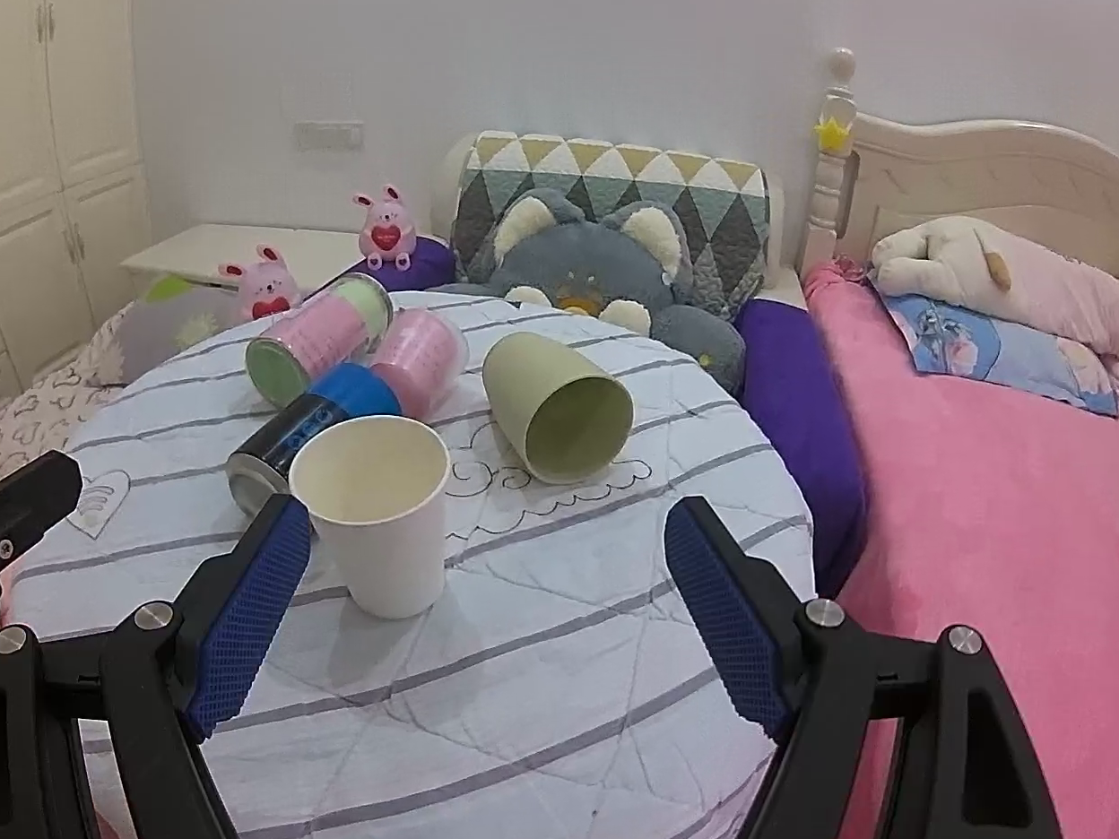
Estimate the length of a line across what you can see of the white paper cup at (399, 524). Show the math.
True size ≈ 9.9 cm
Endpoints: (340, 422), (440, 594)
Apparent size = sqrt((440 - 340)^2 + (594 - 422)^2) = 199 px
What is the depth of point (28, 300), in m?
1.418
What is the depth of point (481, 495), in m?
0.340
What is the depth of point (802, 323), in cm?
87.2
